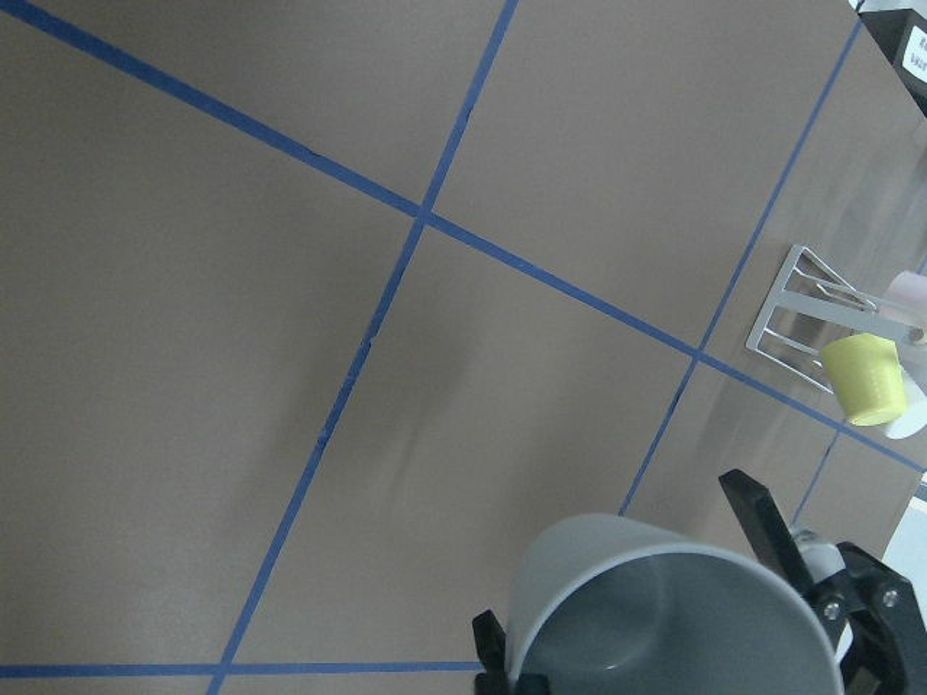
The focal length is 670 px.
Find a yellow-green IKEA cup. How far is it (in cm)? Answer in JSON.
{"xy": [861, 362], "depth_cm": 70.7}
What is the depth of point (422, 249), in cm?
51.7
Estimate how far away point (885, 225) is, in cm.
87.9
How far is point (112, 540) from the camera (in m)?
0.457
